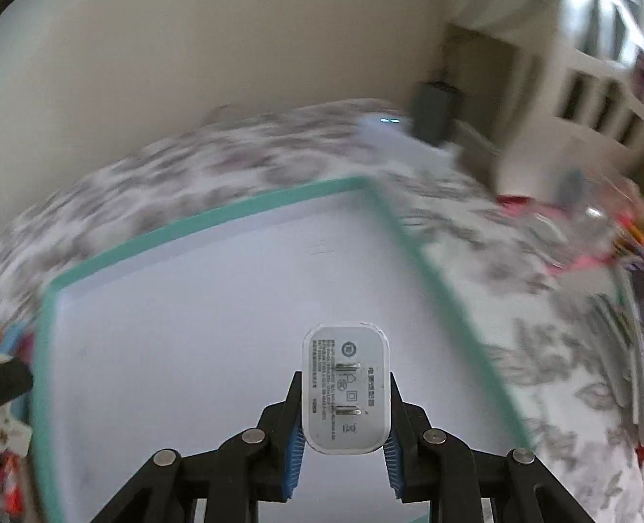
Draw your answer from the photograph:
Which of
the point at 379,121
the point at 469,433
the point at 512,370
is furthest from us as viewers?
the point at 379,121

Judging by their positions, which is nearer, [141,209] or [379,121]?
[141,209]

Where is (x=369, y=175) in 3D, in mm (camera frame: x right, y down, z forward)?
(47, -89, 293)

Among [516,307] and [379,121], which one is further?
[379,121]

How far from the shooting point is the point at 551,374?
0.513 ft

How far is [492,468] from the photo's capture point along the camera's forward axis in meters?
0.055

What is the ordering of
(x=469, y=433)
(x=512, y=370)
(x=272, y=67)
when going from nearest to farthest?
(x=469, y=433)
(x=512, y=370)
(x=272, y=67)

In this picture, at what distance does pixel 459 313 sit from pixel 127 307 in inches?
9.30

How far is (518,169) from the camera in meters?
0.275

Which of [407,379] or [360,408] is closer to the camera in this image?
[360,408]

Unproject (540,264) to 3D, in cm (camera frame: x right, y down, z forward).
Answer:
(20.3, -0.4, 22.3)

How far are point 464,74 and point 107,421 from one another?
632 mm

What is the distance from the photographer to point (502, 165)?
27.6cm

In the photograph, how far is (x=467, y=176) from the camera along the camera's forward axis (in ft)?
1.000

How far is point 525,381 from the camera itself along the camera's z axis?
0.155 metres

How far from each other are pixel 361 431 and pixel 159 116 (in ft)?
1.603

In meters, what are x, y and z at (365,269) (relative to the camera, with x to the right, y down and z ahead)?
(0.031, 0.006, 0.213)

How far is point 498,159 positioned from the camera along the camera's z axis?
28.0cm

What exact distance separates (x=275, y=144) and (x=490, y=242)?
0.258 m

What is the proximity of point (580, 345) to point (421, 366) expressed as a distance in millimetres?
152

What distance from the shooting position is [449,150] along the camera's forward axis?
28.5 cm

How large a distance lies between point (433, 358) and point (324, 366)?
112mm

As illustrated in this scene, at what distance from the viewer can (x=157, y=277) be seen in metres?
0.211
